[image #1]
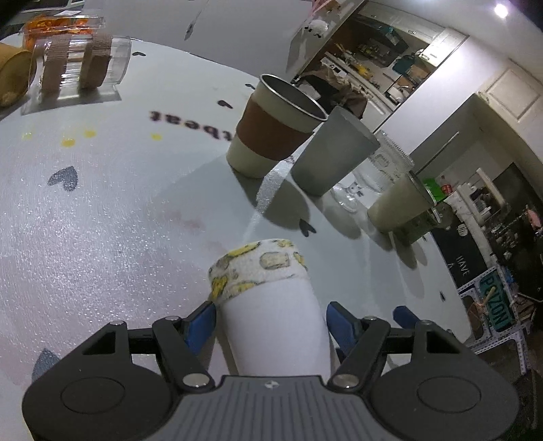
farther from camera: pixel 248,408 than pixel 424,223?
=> Nope
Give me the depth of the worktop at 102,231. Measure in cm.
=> 15
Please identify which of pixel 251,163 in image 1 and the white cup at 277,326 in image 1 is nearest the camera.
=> white cup at 277,326 in image 1
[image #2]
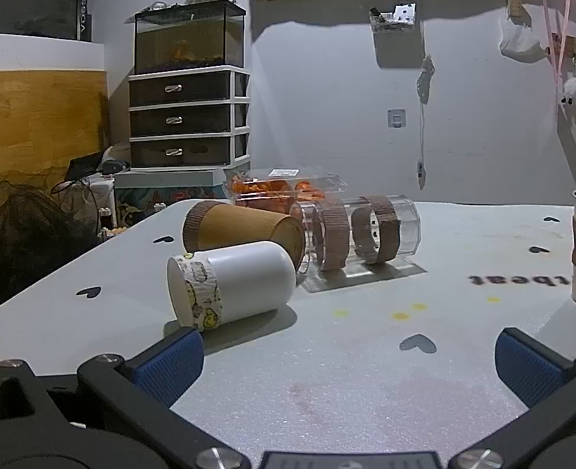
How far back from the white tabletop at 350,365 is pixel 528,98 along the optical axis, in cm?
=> 86
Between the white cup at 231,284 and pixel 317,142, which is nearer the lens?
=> white cup at 231,284
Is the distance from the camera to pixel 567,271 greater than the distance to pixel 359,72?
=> Nope
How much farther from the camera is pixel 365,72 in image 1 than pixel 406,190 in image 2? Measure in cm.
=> 86
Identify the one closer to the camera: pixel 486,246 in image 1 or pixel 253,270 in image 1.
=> pixel 253,270 in image 1
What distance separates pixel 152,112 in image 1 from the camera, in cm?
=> 25
